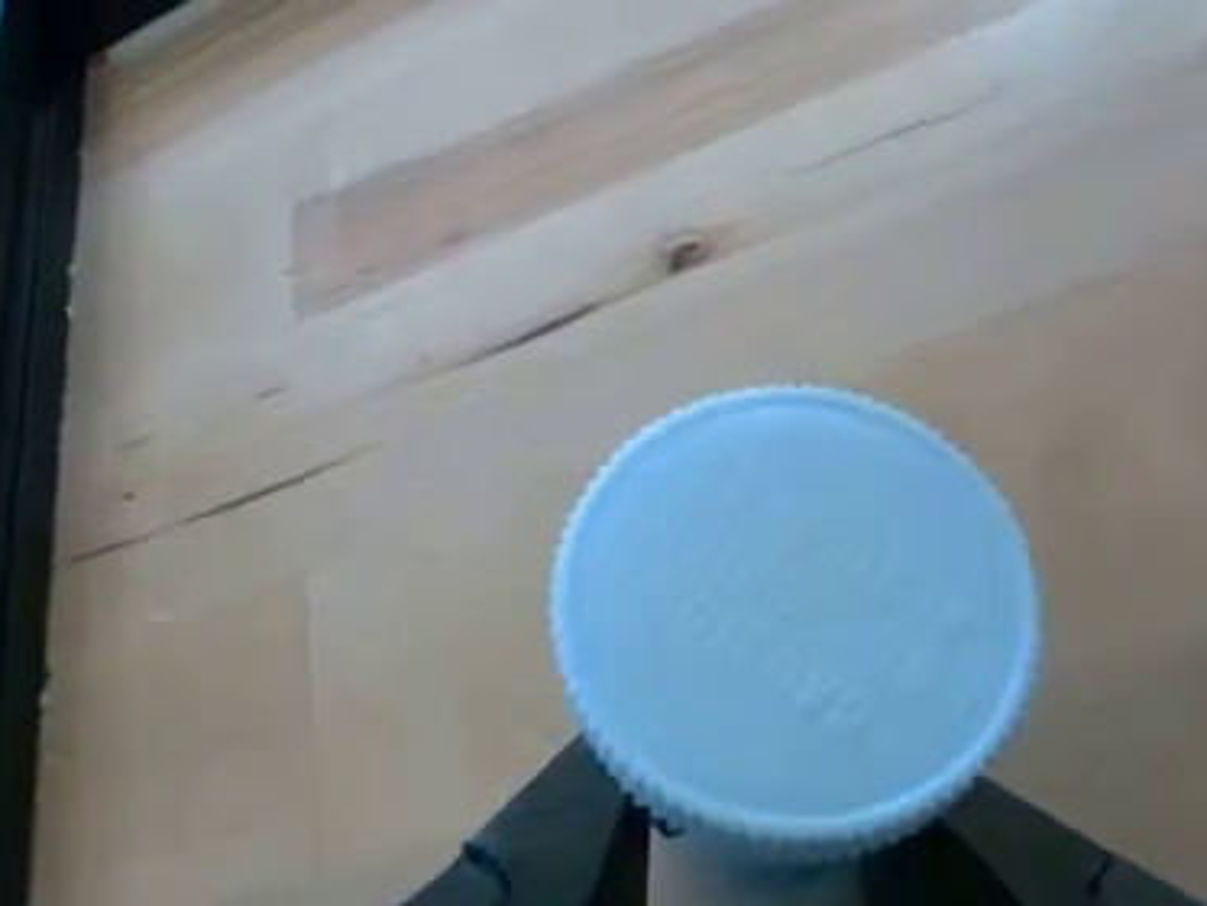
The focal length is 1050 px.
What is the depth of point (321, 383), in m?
0.156
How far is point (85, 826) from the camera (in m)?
0.145
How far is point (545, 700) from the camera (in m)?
0.126
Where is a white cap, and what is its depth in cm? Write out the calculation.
Position in the image: (791, 571)
Edges: (622, 448), (963, 789)
Apparent size = √((963 − 622)² + (789 − 448)²) = 482 px
Real size ≈ 3.0 cm
Depth = focal length × real size ÷ apparent size = 1050 × 3.0 ÷ 482 = 6.5 cm
